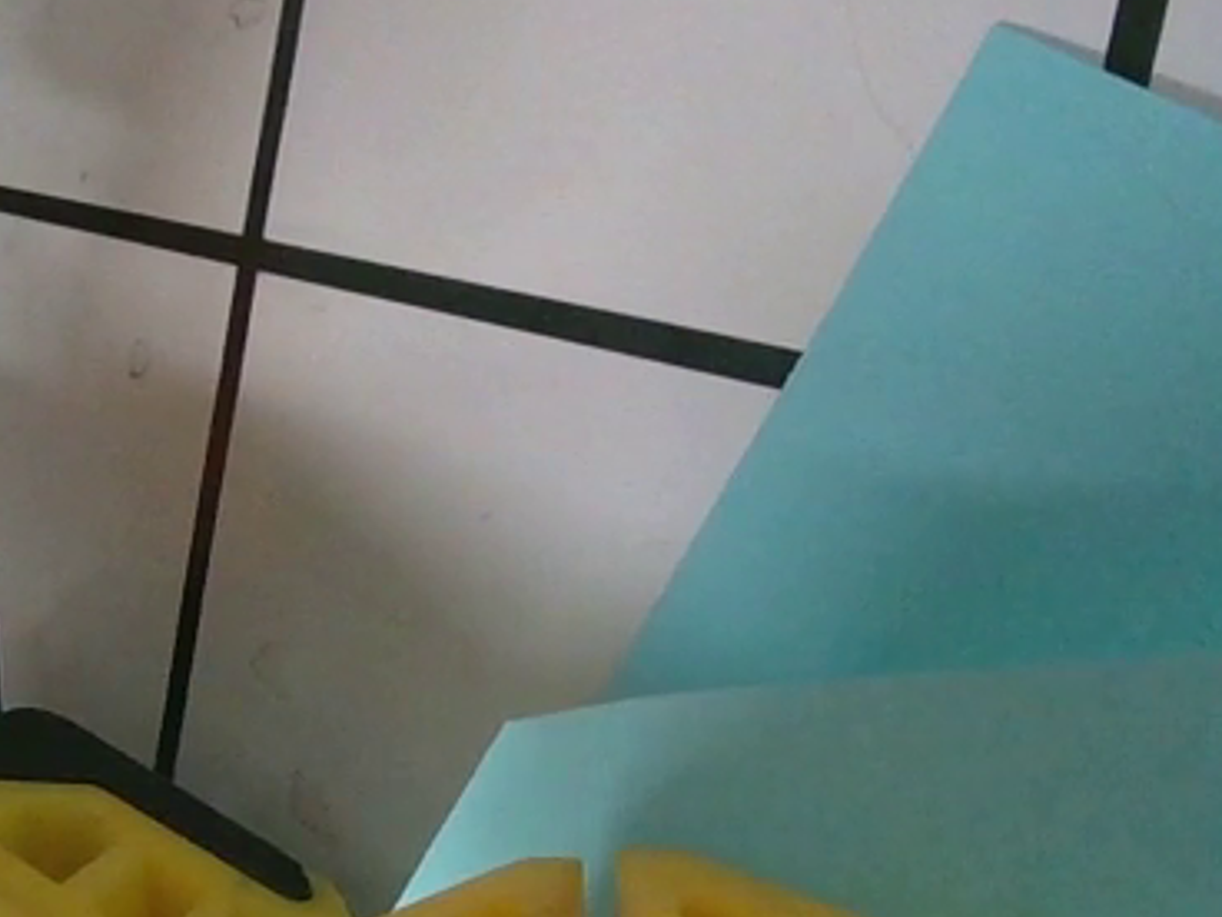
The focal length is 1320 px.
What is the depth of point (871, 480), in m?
0.12
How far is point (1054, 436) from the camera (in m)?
0.11
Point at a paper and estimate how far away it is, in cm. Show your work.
Pixel: (1147, 383)
Endpoints: (1091, 64), (1133, 651)
Size in pixels = √((1133 − 1091)² + (651 − 64)²) = 589 px
True size ≈ 4.8 cm
Depth = focal length × true size ÷ size in pixels = 1320 × 4.8 ÷ 589 = 10.8 cm
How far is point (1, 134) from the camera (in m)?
0.20
